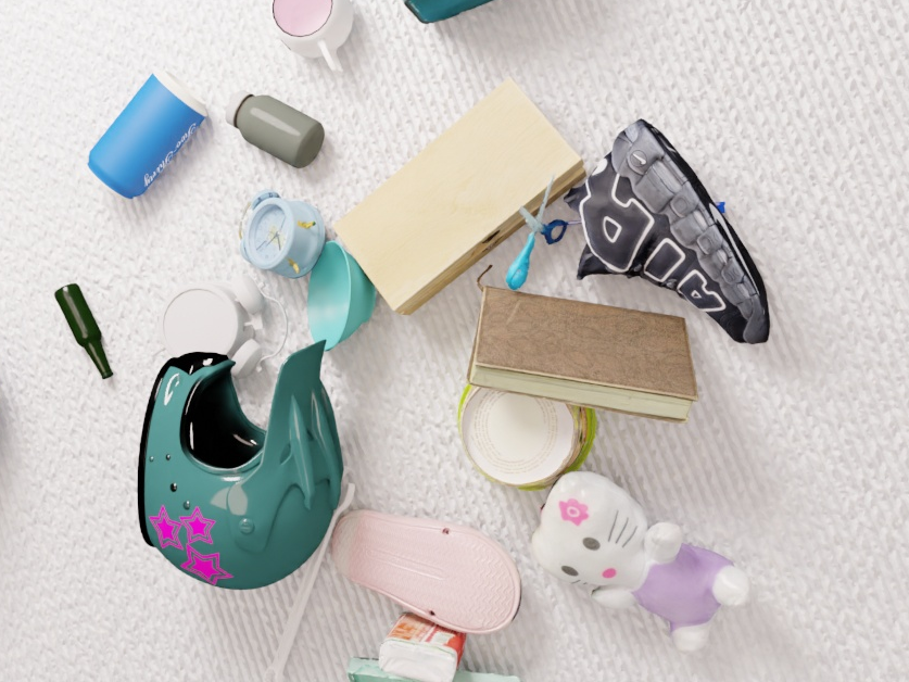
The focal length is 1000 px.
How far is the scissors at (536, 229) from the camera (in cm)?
102.3
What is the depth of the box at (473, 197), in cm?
106.5
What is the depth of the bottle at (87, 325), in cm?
121.0
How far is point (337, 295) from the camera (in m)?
1.08
